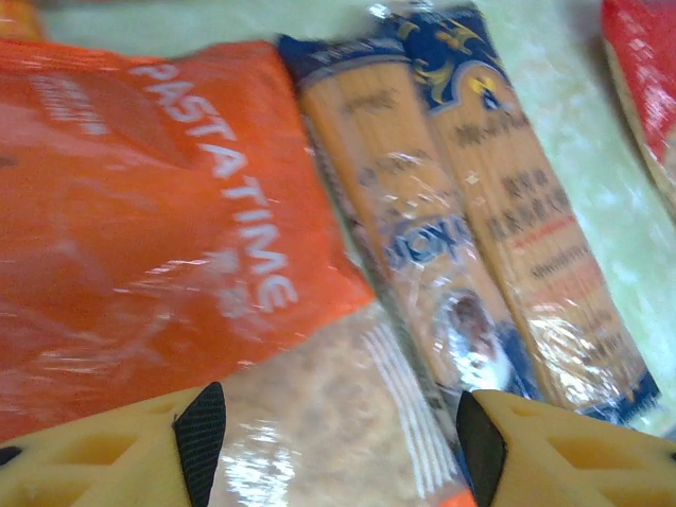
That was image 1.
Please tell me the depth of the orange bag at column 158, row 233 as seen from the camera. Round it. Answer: 14 centimeters
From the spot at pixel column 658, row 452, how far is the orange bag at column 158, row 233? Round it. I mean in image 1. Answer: 13 centimeters
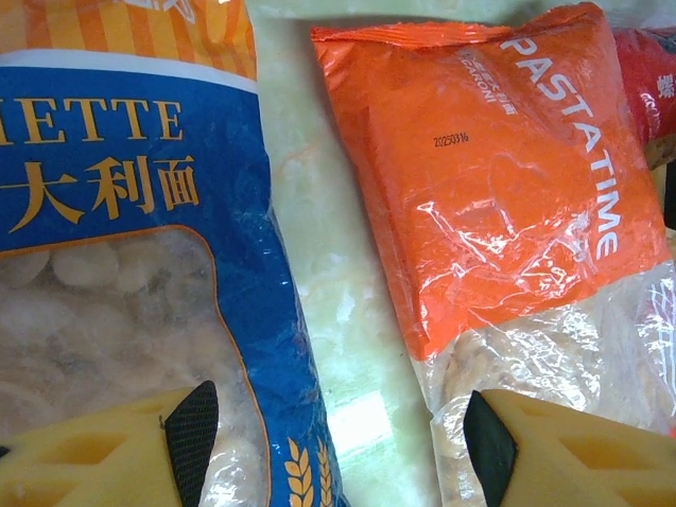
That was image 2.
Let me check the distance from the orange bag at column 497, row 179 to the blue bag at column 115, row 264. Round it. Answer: 15 centimeters
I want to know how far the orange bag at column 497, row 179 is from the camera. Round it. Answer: 18 centimeters
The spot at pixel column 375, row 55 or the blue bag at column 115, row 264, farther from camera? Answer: The spot at pixel column 375, row 55
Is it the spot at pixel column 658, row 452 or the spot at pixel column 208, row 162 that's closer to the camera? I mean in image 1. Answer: The spot at pixel column 658, row 452
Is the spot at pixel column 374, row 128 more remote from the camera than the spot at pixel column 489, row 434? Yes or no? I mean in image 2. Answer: Yes
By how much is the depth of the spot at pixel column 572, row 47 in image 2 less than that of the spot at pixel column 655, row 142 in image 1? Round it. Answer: 9 centimeters
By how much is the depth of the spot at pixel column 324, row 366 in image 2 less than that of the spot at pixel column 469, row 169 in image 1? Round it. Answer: 5 centimeters
